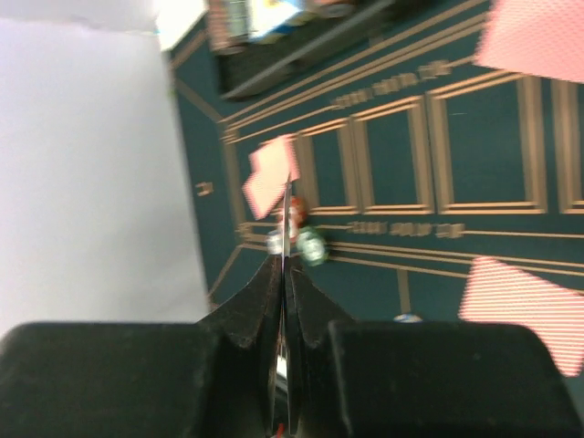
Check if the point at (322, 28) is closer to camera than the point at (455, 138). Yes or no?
no

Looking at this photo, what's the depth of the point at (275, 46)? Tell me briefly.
42.5 cm from the camera.

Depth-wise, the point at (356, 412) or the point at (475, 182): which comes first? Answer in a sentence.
That's the point at (356, 412).

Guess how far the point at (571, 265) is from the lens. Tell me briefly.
Approximately 24.8 cm.

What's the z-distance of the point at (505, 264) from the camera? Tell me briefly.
Roughly 28.4 cm.

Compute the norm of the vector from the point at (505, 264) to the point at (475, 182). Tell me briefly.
Around 6.9 cm, point to point.

